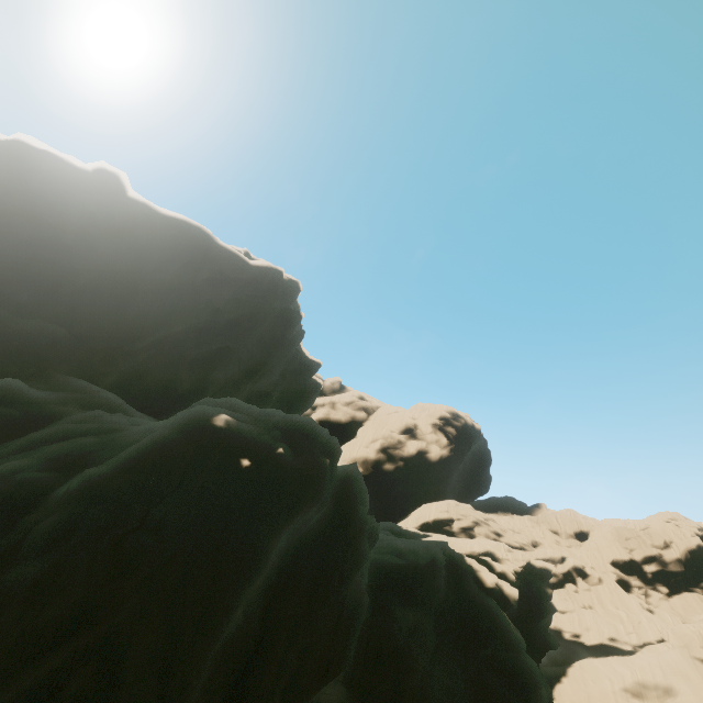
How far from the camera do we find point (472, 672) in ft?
67.9

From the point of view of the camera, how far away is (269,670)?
12477 mm

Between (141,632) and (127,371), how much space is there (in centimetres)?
2199

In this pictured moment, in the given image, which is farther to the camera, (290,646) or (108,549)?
(290,646)

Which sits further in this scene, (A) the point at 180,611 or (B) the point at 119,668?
(A) the point at 180,611

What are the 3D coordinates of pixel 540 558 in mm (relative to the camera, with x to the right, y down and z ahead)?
(28958, 31644, 53719)

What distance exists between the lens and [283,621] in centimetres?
1373

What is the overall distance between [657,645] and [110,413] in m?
57.7

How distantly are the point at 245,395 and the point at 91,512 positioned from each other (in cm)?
2765

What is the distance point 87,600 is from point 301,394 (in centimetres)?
4528

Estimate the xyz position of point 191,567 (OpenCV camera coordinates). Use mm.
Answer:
(-4653, 6285, 10234)

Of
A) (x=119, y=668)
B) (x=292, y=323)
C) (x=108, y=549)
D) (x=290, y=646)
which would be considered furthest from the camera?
(x=292, y=323)

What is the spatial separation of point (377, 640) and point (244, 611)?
27.4ft

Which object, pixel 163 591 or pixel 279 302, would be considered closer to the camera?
pixel 163 591

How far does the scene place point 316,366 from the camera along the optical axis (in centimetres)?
5428

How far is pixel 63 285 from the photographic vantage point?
82.9 ft

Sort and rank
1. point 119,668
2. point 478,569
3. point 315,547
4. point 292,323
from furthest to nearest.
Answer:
1. point 292,323
2. point 478,569
3. point 315,547
4. point 119,668

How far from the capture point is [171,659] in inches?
374

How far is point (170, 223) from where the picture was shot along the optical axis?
30.0m

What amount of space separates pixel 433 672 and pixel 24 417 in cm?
2389

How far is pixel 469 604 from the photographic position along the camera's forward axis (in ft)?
74.2

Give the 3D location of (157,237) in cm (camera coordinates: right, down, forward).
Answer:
(-1641, -962, 2975)

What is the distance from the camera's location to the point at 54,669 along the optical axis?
7.14 metres
